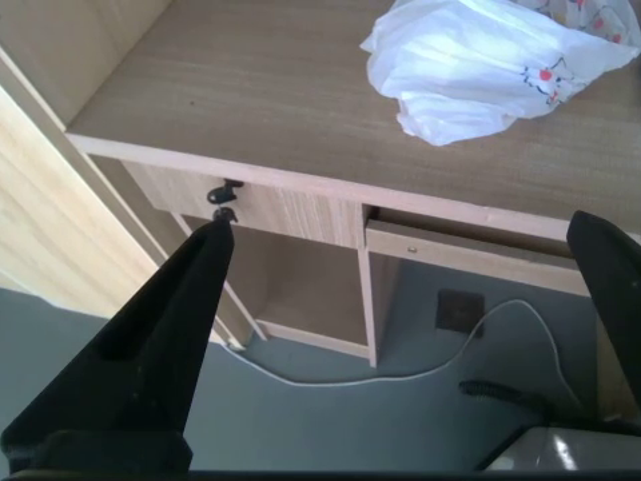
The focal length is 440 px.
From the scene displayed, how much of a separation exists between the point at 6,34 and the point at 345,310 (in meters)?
0.749

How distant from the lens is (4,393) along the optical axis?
1151 millimetres

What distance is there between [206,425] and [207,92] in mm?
795

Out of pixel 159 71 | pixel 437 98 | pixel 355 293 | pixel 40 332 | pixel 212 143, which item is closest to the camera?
pixel 437 98

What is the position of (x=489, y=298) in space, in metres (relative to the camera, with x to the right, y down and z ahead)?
(0.436, 0.151, 1.084)

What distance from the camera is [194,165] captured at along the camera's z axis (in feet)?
1.535

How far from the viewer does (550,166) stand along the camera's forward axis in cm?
40.3

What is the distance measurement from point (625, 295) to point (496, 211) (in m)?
0.310

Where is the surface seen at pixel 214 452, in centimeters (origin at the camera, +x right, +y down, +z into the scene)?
(-23.5, 47.5, 98.5)

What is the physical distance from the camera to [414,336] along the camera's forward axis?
1.058 meters

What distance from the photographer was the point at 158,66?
1.774 feet

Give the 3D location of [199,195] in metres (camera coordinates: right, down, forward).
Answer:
(-0.146, -0.054, 0.549)

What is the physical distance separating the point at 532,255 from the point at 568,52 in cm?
21.7

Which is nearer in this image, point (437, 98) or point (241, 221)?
point (437, 98)

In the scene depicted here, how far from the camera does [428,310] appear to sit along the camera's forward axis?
108.8 centimetres

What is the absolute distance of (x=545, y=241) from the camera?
1.525 ft

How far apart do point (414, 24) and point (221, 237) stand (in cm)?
32.4

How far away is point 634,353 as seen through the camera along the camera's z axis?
0.090 m

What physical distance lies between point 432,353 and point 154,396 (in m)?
1.024

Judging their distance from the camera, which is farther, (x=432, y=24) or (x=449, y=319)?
(x=449, y=319)

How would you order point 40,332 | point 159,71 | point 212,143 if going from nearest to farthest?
point 212,143
point 159,71
point 40,332

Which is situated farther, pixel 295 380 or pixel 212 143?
pixel 295 380

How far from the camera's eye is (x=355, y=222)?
499mm
